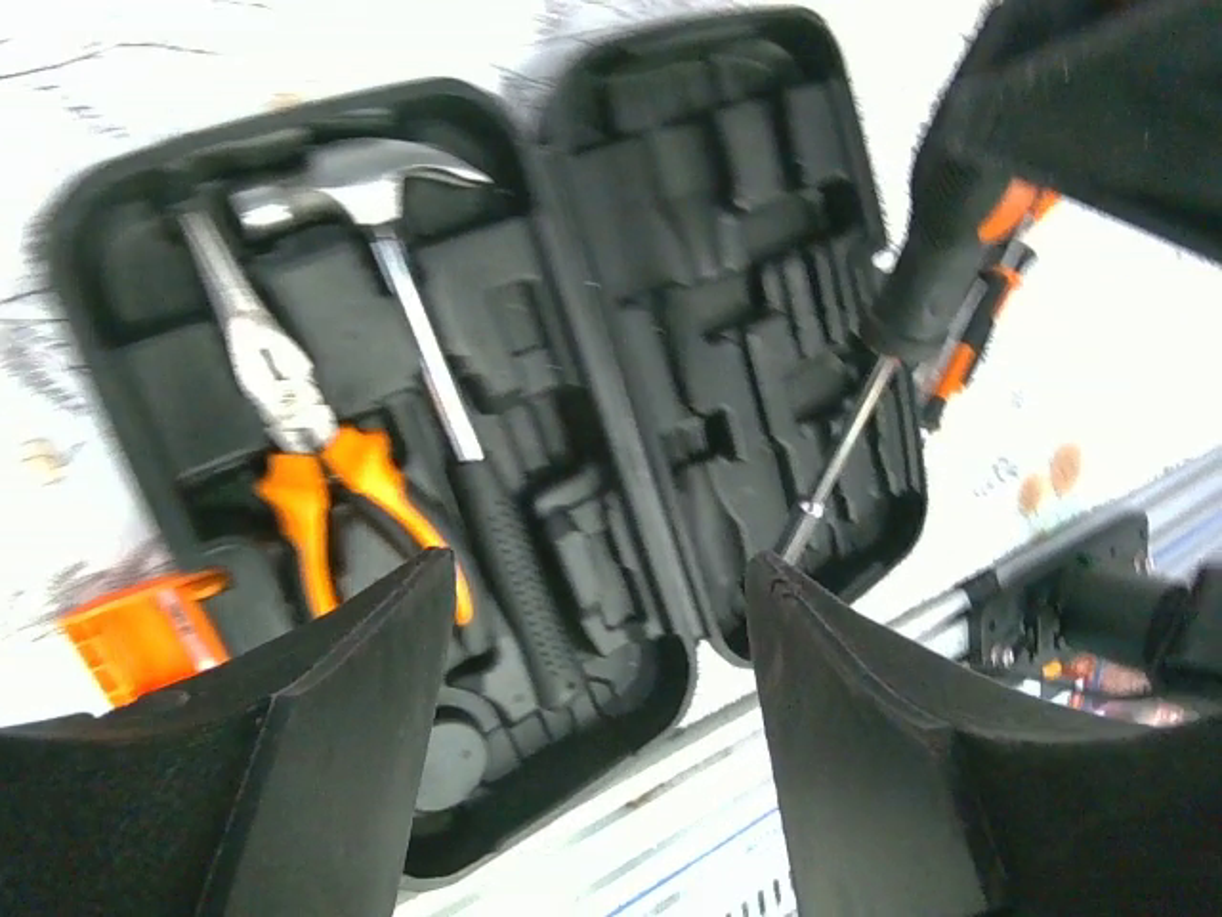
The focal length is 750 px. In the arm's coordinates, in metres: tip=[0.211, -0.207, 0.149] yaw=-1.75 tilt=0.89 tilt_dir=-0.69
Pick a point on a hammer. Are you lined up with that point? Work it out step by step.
Hammer: pixel (354, 176)
Where the gripper would land if lowered straight down: (418, 483)
Gap right in the picture ≈ -0.019 m
Gap up in the picture ≈ 0.095 m
Picture right, in the arm's axes = (cos(yaw), sin(yaw)) = (cos(-1.75), sin(-1.75)) = (-0.178, -0.984)
Picture up, in the arm's axes = (-sin(yaw), cos(yaw)) = (0.984, -0.178)
Move = gap right × picture right + gap up × picture up = -0.019 × (-0.178, -0.984) + 0.095 × (0.984, -0.178) = (0.097, 0.002) m
New position = tip + move = (0.211, -0.207) + (0.097, 0.002) = (0.308, -0.205) m
Distance to move = √(0.097² + 0.002²) = 0.097 m
Lined up (within 0.02 m)? 0.097 ≥ 0.02, so no
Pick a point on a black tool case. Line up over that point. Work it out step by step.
Black tool case: pixel (655, 285)
Where the gripper would land if lowered straight down: (418, 483)
Gap right in the picture ≈ 0.093 m
Gap up in the picture ≈ 0.071 m
Picture right, in the arm's axes = (cos(yaw), sin(yaw)) = (cos(-1.75), sin(-1.75)) = (-0.178, -0.984)
Picture up, in the arm's axes = (-sin(yaw), cos(yaw)) = (0.984, -0.178)
Move = gap right × picture right + gap up × picture up = 0.093 × (-0.178, -0.984) + 0.071 × (0.984, -0.178) = (0.053, -0.104) m
New position = tip + move = (0.211, -0.207) + (0.053, -0.104) = (0.264, -0.311) m
Distance to move = √(0.053² + (-0.104)²) = 0.117 m
Lined up before moving (within 0.02 m)? 0.117 ≥ 0.02, so no
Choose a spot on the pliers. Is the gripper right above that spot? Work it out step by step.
Pliers: pixel (325, 453)
Where the gripper would land if lowered straight down: (418, 483)
Gap right in the picture ≈ -0.031 m
Gap up in the picture ≈ 0.013 m
Picture right, in the arm's axes = (cos(yaw), sin(yaw)) = (cos(-1.75), sin(-1.75)) = (-0.178, -0.984)
Picture up, in the arm's axes = (-sin(yaw), cos(yaw)) = (0.984, -0.178)
Move = gap right × picture right + gap up × picture up = -0.031 × (-0.178, -0.984) + 0.013 × (0.984, -0.178) = (0.018, 0.028) m
New position = tip + move = (0.211, -0.207) + (0.018, 0.028) = (0.229, -0.179) m
Distance to move = √(0.018² + 0.028²) = 0.033 m
Lined up (within 0.02 m)? 0.033 ≥ 0.02, so no
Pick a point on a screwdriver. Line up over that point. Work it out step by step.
Screwdriver: pixel (969, 209)
Where the gripper would land if lowered straight down: (418, 483)
Gap right in the picture ≈ 0.086 m
Gap up in the picture ≈ 0.076 m
Picture right, in the arm's axes = (cos(yaw), sin(yaw)) = (cos(-1.75), sin(-1.75)) = (-0.178, -0.984)
Picture up, in the arm's axes = (-sin(yaw), cos(yaw)) = (0.984, -0.178)
Move = gap right × picture right + gap up × picture up = 0.086 × (-0.178, -0.984) + 0.076 × (0.984, -0.178) = (0.059, -0.098) m
New position = tip + move = (0.211, -0.207) + (0.059, -0.098) = (0.270, -0.305) m
Distance to move = √(0.059² + (-0.098)²) = 0.114 m
Lined up before moving (within 0.02 m)? 0.114 ≥ 0.02, so no
